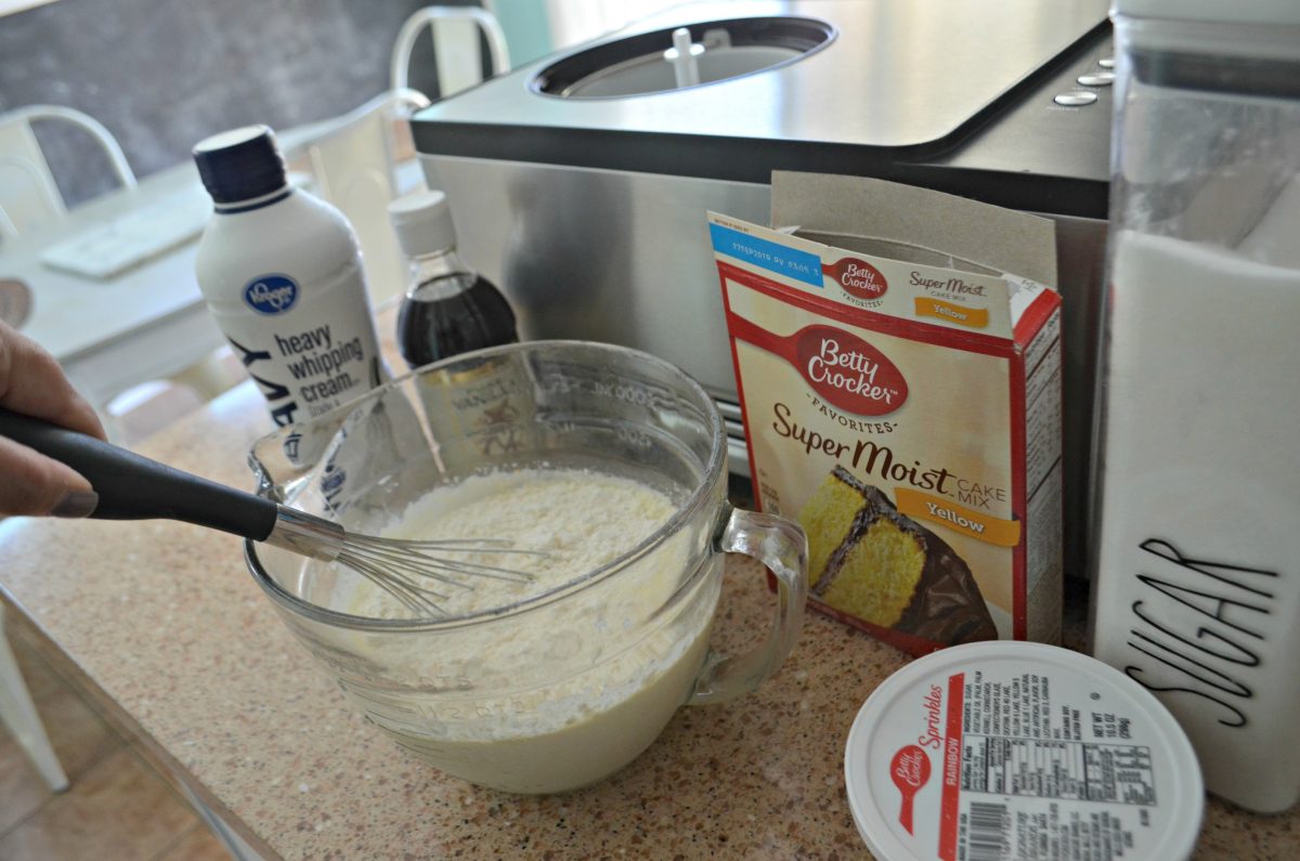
camera to the white plastic bottle seen at 285,279 distance pls
=> 71.0 cm
Can you tell if the surface at 320,329 is more than 100 cm away from the camera?
=> no
Estimate the distance from the camera to the white batter.
=> 55.3 cm
Figure out whether the cake mix box or the circular lid on appliance seen at 684,57 is nearer the camera.
=> the cake mix box
Tell me the distance from the viewpoint to the vanilla extract bottle seen at 456,330.
=> 75.1 cm
What margin of depth does the surface at 1109,602 have over the surface at 1281,87?
=> 11.6 cm
